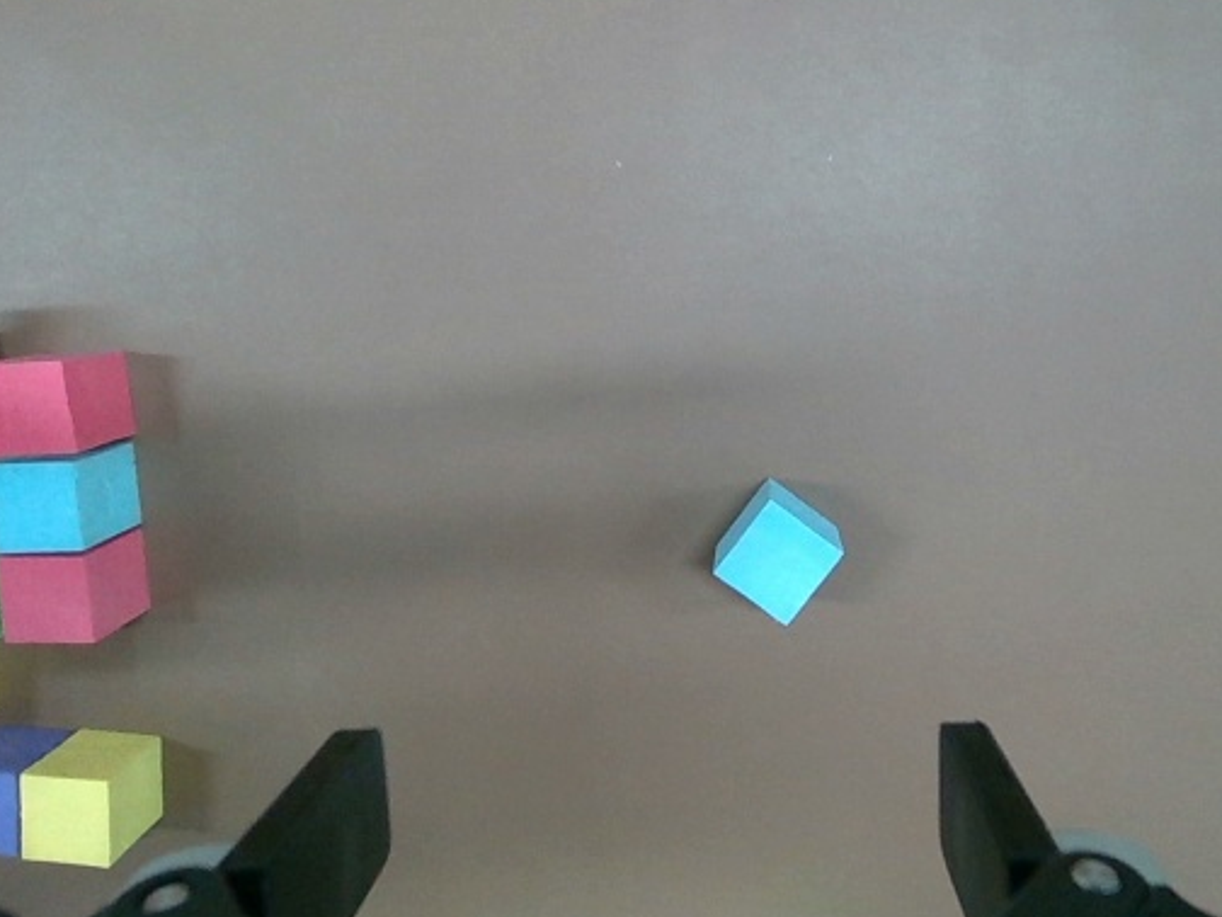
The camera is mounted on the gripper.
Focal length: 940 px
The width of the deep pink block seen at 61,597 is 57 millimetres.
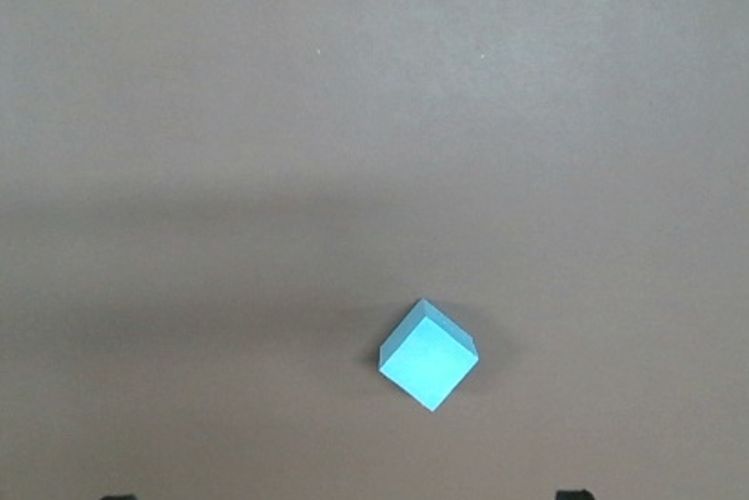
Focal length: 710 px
The width of the light blue block seen at 426,355 is 66 millimetres.
